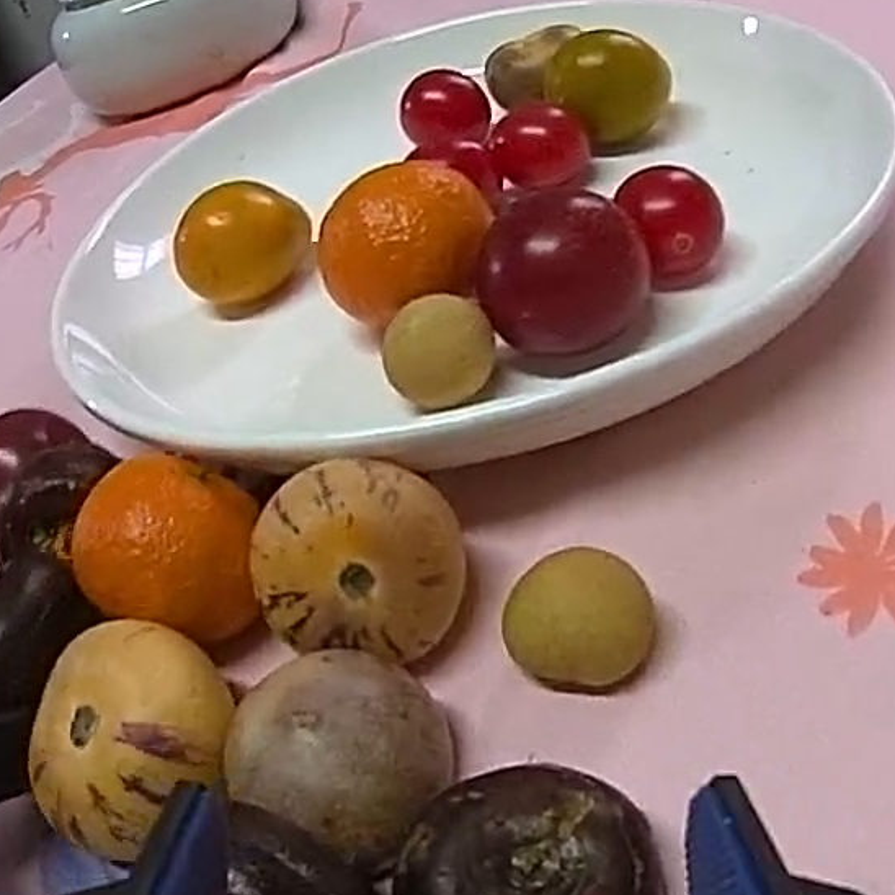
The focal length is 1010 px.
Q: If the pale ceramic jar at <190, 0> were shoved to the right across the picture, would it head toward the middle or the edge?
A: the middle
Q: Measuring horizontal pixel position from the image's left edge, is the small tan fruit at <578, 619> nearer to that edge than the pale ceramic jar?
A: no
Q: If this scene were split into depth-ordered layers for compositing, would the layer for the pale ceramic jar sit below the layer for the small tan fruit at <578, 619>?
A: yes
Q: Which of the small tan fruit at <578, 619> or the pale ceramic jar could a straight wire from the camera reach only using the longer length?
A: the pale ceramic jar
